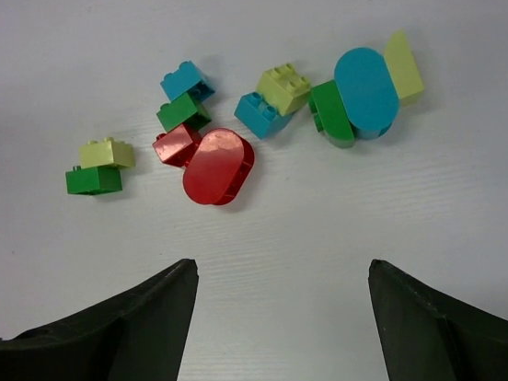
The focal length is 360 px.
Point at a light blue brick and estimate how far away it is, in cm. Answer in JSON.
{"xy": [254, 112], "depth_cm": 27.5}
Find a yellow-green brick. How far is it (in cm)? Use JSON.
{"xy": [111, 153], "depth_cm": 29.9}
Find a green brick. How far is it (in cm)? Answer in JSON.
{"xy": [93, 180], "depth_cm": 30.1}
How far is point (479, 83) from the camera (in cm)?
27.8
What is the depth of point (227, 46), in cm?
31.2
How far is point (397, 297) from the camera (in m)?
0.11
